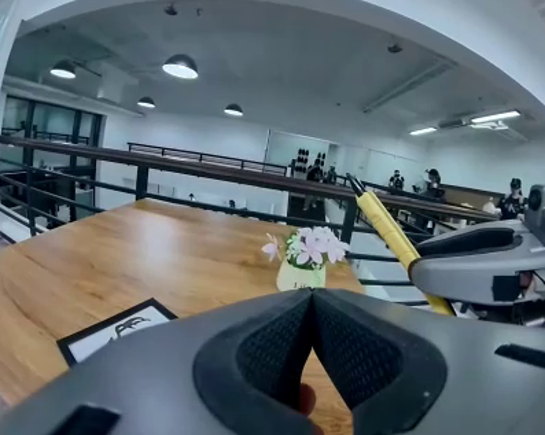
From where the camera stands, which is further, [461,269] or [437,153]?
[437,153]

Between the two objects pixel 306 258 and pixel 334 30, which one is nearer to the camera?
pixel 306 258

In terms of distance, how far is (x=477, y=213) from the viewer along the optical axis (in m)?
1.17

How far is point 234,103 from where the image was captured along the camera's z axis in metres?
4.90

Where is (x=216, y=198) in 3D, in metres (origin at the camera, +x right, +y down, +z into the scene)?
(-1.661, -0.546, 6.081)

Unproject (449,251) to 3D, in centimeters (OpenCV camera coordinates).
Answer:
(15.8, 3.6, 14.7)

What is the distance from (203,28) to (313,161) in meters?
3.88

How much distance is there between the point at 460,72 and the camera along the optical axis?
7.207 ft

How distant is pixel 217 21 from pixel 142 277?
13.311ft

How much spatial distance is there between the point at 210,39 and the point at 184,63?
150.1 cm

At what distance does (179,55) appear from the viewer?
90.61 inches

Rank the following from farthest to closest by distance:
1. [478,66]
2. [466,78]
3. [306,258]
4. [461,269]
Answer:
[466,78] → [478,66] → [306,258] → [461,269]

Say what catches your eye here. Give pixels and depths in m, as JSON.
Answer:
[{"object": "knife", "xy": [385, 231], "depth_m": 0.150}]

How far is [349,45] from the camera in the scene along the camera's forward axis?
2696 mm

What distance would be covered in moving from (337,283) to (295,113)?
5156mm

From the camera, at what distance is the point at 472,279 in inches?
3.76

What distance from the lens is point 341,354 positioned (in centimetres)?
8.2

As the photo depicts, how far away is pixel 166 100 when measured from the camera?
501.4 cm
